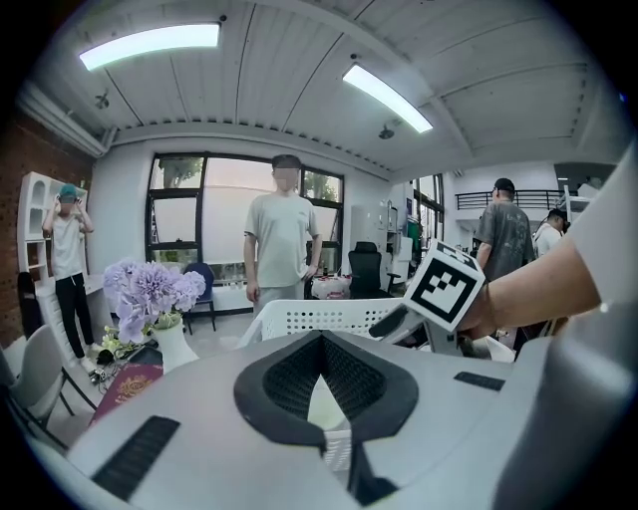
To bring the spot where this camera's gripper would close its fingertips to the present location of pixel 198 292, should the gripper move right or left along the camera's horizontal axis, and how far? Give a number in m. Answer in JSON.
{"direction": "left", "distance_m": 0.199}

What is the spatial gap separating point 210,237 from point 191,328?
4.437 ft

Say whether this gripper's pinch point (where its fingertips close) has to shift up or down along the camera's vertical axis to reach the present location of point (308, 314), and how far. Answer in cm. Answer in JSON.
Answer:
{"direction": "down", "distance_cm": 6.7}

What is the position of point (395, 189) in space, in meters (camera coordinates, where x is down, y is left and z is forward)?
(-1.756, -1.970, 3.447)

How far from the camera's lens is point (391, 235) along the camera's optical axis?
113.99 inches

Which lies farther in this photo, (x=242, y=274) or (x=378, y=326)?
(x=242, y=274)

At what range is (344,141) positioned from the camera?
7.181 ft

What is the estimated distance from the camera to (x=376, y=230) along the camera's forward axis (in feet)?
8.51

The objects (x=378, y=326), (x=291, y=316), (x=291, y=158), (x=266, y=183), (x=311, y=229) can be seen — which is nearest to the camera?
(x=378, y=326)

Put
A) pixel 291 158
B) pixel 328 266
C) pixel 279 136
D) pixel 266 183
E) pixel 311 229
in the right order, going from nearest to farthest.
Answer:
pixel 291 158 < pixel 311 229 < pixel 279 136 < pixel 266 183 < pixel 328 266

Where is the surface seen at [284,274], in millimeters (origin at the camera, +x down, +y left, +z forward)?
(109, 222, 967)

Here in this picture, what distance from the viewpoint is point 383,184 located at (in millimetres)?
3228

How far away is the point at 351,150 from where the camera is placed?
8.048 feet

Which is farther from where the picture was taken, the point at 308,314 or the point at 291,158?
the point at 291,158

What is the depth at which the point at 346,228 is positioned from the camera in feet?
9.94

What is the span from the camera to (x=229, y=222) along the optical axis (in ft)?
7.12

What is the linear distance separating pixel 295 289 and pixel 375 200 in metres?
2.99

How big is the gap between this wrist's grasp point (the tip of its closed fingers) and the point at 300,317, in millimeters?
216

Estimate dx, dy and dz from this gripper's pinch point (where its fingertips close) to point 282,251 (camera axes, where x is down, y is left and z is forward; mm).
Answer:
(-92, 234, 817)

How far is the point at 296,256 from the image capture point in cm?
100.7

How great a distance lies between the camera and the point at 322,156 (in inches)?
95.34

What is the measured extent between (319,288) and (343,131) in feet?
8.45

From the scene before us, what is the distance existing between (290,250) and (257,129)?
216.9 centimetres

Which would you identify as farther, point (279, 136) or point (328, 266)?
point (328, 266)

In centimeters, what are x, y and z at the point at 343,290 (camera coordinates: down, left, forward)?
(59.7, -45.0, 269.0)

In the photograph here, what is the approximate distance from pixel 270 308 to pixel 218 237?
2.39 meters

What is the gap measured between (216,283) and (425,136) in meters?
4.04
